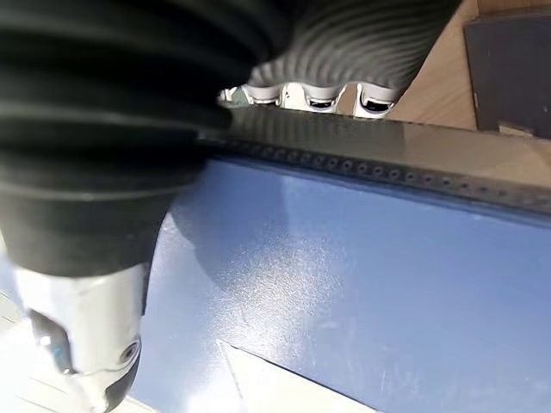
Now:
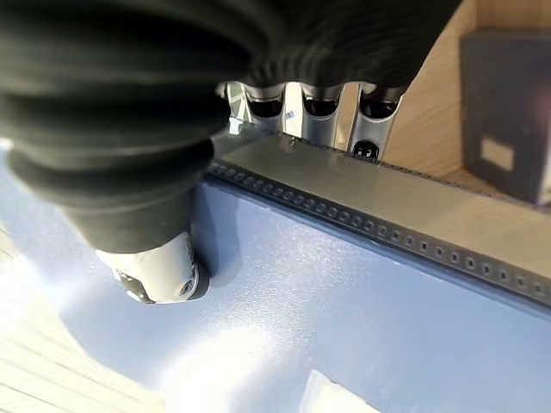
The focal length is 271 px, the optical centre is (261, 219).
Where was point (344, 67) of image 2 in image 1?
on the gripper
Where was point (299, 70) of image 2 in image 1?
on the gripper
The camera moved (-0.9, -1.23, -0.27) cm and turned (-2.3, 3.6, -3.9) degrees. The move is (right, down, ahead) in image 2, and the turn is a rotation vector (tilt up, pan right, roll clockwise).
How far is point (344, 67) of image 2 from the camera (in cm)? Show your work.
In image 1: it moves with the camera, so can't triangulate
Depth ~ 7.8 cm
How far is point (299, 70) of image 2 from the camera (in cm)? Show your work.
In image 1: it moves with the camera, so can't triangulate
Depth ~ 7.7 cm
